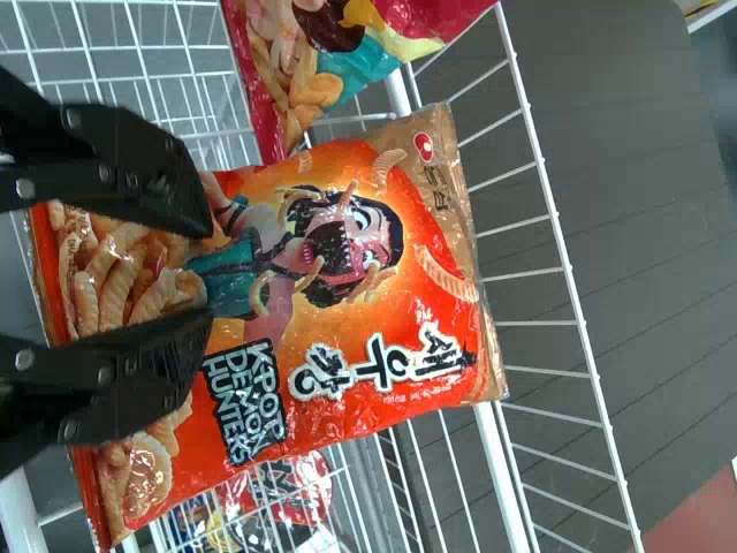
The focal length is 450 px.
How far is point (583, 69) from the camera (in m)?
0.669
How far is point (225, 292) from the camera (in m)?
0.193
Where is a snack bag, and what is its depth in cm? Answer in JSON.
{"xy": [334, 273], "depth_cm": 20.1}
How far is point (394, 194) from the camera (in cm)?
20.6
